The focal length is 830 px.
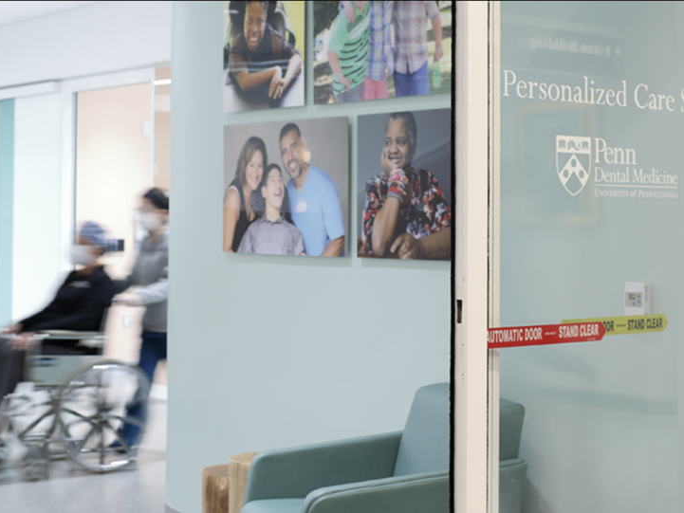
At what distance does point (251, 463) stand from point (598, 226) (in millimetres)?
1394

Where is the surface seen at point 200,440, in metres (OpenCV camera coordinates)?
(-0.67, 0.87, 3.90)

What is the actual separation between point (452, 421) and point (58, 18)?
625cm

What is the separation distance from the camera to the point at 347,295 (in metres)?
3.34

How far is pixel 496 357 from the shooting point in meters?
2.00

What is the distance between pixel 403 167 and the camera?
310cm

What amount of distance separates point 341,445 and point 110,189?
4783 millimetres

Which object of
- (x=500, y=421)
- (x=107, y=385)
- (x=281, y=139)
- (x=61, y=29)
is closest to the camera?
(x=500, y=421)

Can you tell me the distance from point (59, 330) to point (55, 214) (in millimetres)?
2914

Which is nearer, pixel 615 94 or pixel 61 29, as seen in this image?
pixel 615 94

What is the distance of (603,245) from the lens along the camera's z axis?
2.24m

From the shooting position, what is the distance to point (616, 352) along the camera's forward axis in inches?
88.5

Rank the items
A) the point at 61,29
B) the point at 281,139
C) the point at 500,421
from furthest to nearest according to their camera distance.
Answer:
the point at 61,29 > the point at 281,139 > the point at 500,421

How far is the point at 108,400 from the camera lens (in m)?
4.66

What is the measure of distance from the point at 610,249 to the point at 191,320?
7.34 feet

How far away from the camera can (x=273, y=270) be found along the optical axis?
11.8ft

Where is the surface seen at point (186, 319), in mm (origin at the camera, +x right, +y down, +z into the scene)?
(-748, 301, 3948)

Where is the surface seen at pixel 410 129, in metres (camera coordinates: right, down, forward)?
(0.25, -0.47, 3.07)

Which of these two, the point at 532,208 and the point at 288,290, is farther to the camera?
the point at 288,290

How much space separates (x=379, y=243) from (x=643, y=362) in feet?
3.84

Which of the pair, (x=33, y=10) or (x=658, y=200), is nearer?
(x=658, y=200)

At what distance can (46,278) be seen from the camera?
740 cm

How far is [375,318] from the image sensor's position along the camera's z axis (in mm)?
3264
